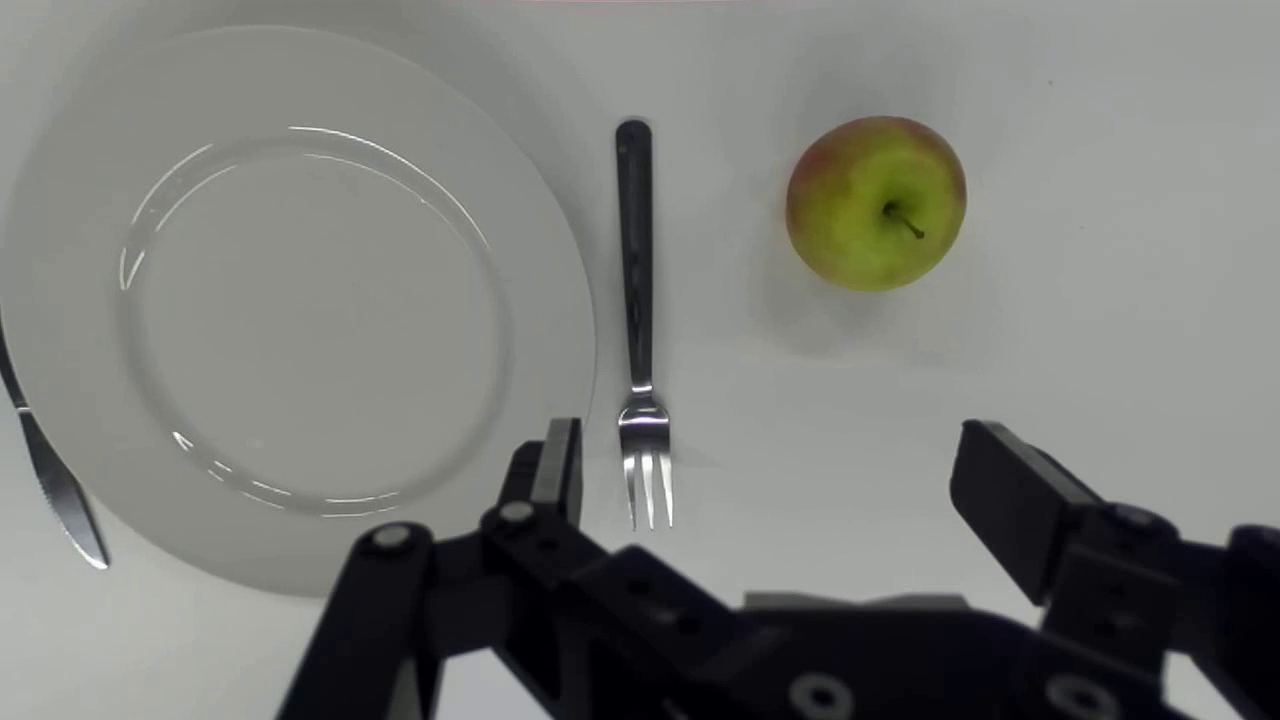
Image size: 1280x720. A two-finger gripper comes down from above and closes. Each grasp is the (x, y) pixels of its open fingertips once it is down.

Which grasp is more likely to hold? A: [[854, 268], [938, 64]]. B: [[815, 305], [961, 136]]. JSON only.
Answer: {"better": "B", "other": "finger_hits_object"}

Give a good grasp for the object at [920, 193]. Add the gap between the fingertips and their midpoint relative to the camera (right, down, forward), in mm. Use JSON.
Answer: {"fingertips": [[842, 310], [884, 90]], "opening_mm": 89, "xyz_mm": [95, -63, 280]}

